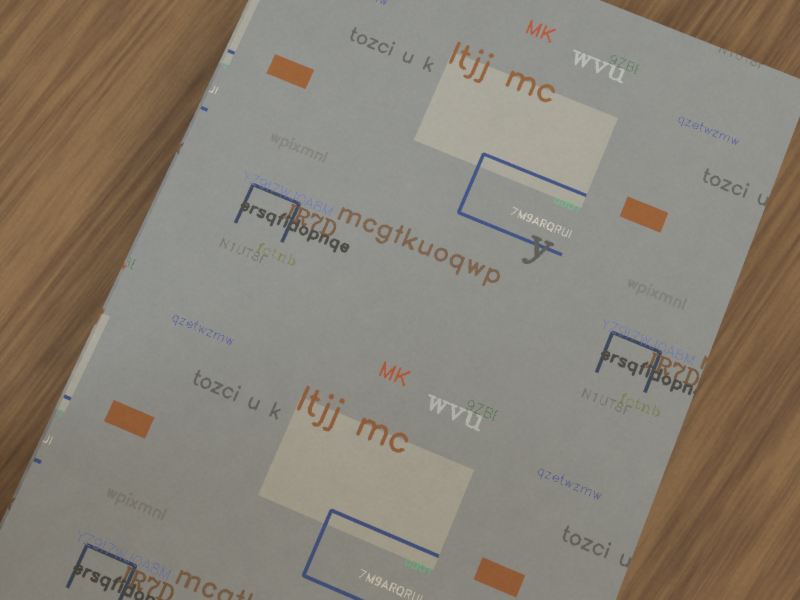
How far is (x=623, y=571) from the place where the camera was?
31.9 centimetres

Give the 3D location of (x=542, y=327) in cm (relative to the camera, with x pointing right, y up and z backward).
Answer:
(3.4, -0.6, -33.0)

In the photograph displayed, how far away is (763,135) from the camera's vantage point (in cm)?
34.0

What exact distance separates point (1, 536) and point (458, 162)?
13.8cm

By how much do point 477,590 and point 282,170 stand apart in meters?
0.109

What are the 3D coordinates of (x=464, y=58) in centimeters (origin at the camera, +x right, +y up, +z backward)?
(1.6, 5.9, -34.4)

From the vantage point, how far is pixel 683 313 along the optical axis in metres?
0.331

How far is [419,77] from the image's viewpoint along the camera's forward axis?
34.2cm

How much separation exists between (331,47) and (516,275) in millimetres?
73

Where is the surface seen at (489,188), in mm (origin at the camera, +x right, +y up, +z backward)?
(22, 27, -337)

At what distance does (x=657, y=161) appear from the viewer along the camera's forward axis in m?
0.339

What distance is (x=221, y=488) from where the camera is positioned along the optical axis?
322mm

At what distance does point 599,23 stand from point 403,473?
12.1cm

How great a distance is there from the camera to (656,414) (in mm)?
326

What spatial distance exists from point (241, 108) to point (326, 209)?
33 millimetres

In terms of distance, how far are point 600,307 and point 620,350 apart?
0.011 meters

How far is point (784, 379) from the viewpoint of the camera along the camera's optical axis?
1.145 ft

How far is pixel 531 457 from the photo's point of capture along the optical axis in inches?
12.75
